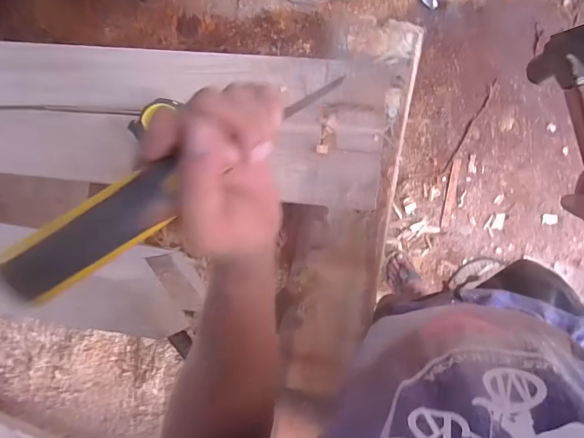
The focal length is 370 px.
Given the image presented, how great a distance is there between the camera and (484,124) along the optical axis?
119.4cm

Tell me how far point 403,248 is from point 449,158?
35.2cm

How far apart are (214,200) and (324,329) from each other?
1.144ft

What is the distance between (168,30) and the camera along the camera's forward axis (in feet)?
4.952

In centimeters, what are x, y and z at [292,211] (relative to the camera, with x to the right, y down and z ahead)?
(0.6, -1.0, 53.7)

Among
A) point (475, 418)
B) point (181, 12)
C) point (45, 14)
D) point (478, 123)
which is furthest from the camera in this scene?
point (45, 14)

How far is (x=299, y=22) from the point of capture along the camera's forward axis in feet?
4.512

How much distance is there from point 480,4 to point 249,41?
833 millimetres

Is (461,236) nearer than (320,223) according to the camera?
No

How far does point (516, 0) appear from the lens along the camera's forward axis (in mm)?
1176

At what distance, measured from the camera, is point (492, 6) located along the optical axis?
120.0 cm

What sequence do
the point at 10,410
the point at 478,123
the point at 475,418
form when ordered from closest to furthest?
the point at 475,418, the point at 10,410, the point at 478,123

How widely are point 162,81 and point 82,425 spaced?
538 millimetres

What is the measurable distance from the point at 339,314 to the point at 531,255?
991mm

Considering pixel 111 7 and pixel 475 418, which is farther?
pixel 111 7

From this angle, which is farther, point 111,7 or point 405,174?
point 111,7

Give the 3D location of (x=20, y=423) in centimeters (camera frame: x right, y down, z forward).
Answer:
(-40.5, 31.2, 62.6)

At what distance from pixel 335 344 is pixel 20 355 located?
1.711 ft

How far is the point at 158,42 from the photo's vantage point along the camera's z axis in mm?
1523

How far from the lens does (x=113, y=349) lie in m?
0.620

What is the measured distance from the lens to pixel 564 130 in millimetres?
1131

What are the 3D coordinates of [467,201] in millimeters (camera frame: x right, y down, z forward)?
(615, -62, 1213)

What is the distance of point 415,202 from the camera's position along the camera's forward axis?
4.075 ft
